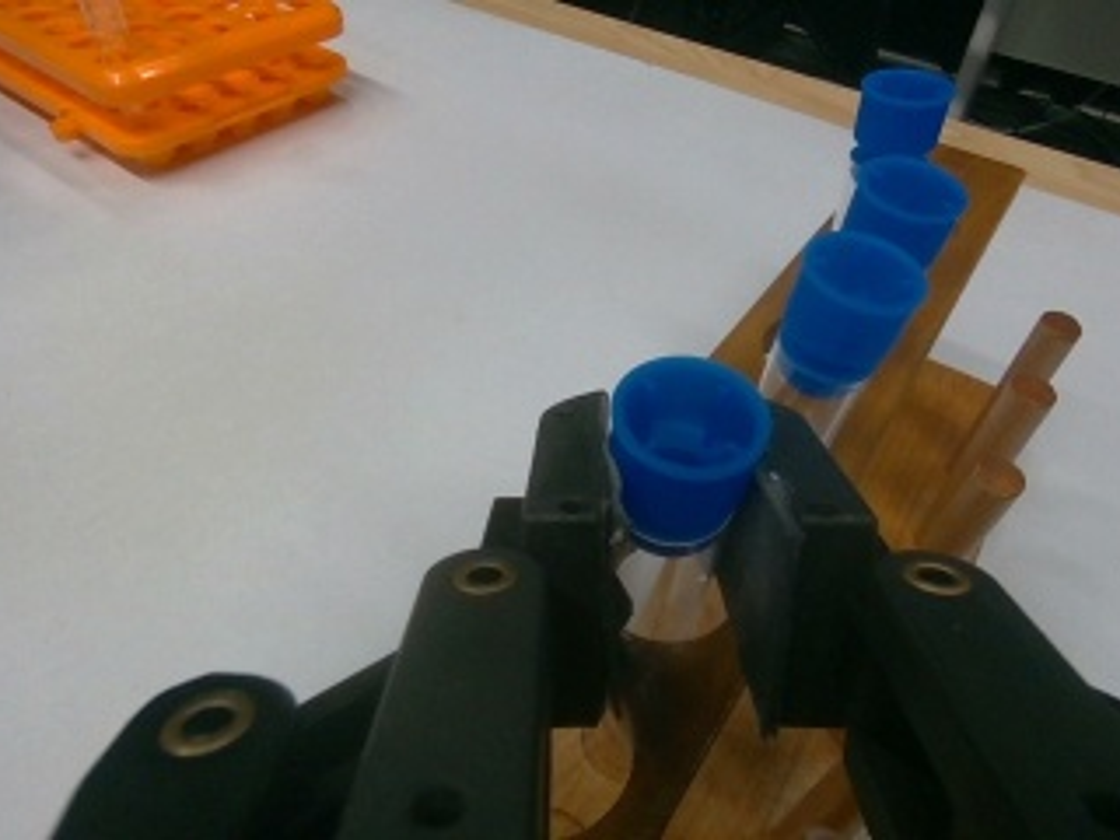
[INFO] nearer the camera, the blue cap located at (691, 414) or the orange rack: the blue cap
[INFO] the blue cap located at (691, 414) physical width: 0.017 m
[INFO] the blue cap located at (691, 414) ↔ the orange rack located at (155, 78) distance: 0.326 m
